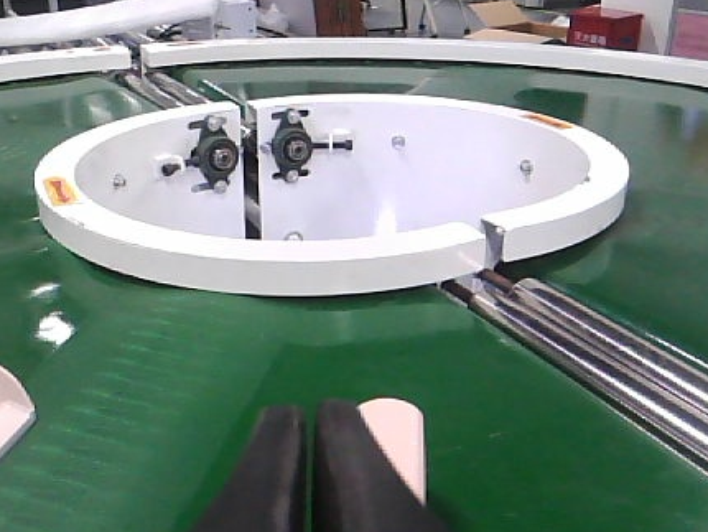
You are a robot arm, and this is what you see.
Estimate depth: the surface at <142, 180>. Reply in plain English. The surface at <142, 180> sits about 1.016 metres away.
Estimate depth: the surface at <96, 213>. Reply in plain English. The surface at <96, 213> sits about 0.722 metres away.
Estimate depth: the surface at <545, 406>. Reply in plain English. The surface at <545, 406> sits about 0.531 metres away.
Estimate depth: the surface at <315, 219>. Reply in plain English. The surface at <315, 219> sits about 1.207 metres away.
Estimate depth: the surface at <499, 98>. Reply in plain English. The surface at <499, 98> sits about 1.370 metres away.
Estimate depth: the surface at <545, 190>. Reply in plain English. The surface at <545, 190> sits about 1.009 metres away.
